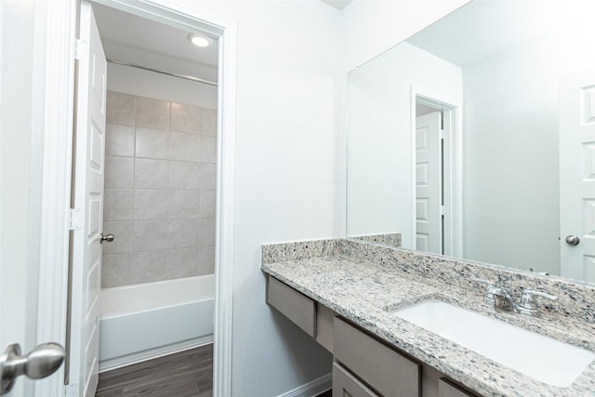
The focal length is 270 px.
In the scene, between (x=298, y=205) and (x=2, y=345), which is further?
(x=298, y=205)

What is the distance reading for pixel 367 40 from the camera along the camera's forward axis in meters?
1.57

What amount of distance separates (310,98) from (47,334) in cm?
162

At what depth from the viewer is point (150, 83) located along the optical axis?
2.52 metres

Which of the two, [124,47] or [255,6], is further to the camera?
[124,47]

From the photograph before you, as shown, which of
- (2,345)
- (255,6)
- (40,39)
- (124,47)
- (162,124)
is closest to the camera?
(2,345)

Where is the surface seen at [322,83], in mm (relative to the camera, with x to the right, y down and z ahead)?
(150, -701, 1657)

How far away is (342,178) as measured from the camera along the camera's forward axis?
1.71 m

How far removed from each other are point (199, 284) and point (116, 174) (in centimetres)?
127

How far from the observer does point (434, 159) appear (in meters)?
1.29

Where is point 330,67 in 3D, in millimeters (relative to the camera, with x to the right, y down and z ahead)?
(206, -816, 1697)

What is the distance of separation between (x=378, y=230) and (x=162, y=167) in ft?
6.92

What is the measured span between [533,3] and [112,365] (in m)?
2.89

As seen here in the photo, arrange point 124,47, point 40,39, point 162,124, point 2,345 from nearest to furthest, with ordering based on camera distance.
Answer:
1. point 2,345
2. point 40,39
3. point 124,47
4. point 162,124

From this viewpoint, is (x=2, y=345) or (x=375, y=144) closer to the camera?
(x=2, y=345)

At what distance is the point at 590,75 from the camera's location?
817 millimetres

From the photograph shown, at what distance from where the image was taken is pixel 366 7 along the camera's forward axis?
1563 millimetres

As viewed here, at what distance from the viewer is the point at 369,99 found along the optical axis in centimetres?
162

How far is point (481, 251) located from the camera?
3.49 feet

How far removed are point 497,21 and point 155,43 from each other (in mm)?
2200

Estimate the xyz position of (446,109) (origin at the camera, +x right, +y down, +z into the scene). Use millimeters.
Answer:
(666, -398, 1216)

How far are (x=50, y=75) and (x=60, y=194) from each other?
1.48 feet

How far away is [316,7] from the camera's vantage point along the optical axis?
5.40 feet
